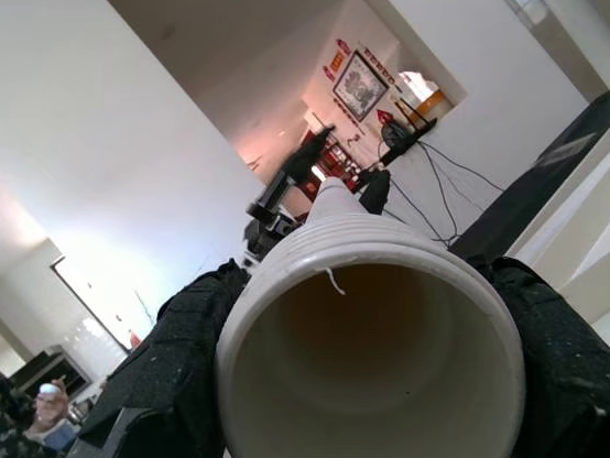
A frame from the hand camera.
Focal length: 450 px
What depth would a depth sensor at the camera report for the spot at (331,228)? Round it. Answer in a sentence.
The z-distance from the camera to the spot at (331,228) is 0.07 meters.

Could you check which is nearer to the camera, the spot at (540,229) or the spot at (486,405)? Answer in a sentence.
Weighing the spot at (540,229) against the spot at (486,405) for camera distance, the nearer is the spot at (486,405).

Which sits in front relative to the camera, the spot at (567,14) or the spot at (359,388)? Answer in a sentence.
Of the spot at (567,14) and the spot at (359,388), nearest the camera position is the spot at (359,388).

ok so the spot at (338,411) and the spot at (594,274), which one is further away from the camera in this shot
Answer in a sentence.
Of the spot at (338,411) and the spot at (594,274), the camera is farther from the spot at (594,274).

The spot at (338,411) from the spot at (331,228), distance? Round it. Answer in a sentence.
The direct distance between the spot at (338,411) and the spot at (331,228) works out to 0.05 meters.

how far apart the spot at (359,388) and the spot at (486,405)
Round it. Answer in a sentence.
The distance from the spot at (359,388) to the spot at (486,405) is 0.03 meters.

